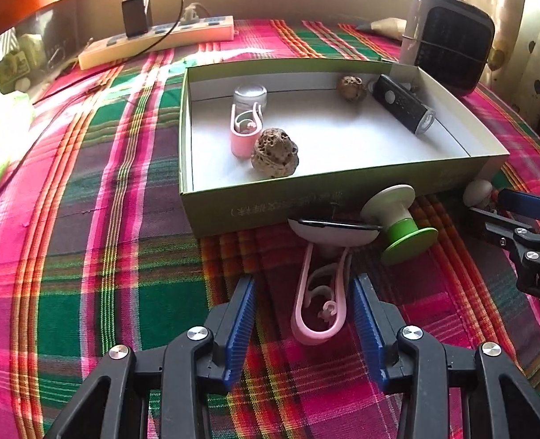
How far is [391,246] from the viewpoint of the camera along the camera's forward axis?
0.117m

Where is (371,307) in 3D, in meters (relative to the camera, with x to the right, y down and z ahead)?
(0.035, 0.032, 0.088)

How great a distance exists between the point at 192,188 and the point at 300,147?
8.1cm

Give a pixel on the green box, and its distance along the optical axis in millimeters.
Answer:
(259, 207), 133 millimeters

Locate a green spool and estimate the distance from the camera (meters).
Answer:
(398, 223), 0.126 meters

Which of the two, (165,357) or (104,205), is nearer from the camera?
(165,357)

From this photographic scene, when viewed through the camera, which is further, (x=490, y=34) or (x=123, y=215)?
(x=490, y=34)

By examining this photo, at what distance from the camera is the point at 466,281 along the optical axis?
13.1cm

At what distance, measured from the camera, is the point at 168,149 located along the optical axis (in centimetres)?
18.9

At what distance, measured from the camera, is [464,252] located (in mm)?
142

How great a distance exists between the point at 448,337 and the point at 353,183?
0.099m

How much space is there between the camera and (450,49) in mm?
223

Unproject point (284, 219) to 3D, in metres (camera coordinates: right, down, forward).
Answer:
(0.008, 0.000, 0.148)

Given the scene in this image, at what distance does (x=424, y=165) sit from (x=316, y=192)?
6.8 cm

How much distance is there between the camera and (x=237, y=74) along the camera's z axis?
21.2 cm

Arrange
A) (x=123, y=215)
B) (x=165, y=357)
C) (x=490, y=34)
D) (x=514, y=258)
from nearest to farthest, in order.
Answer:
(x=165, y=357) → (x=514, y=258) → (x=123, y=215) → (x=490, y=34)

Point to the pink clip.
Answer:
[320, 300]

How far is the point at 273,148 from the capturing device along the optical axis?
148 mm

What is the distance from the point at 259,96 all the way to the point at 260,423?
211 mm

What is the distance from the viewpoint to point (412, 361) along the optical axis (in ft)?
0.212
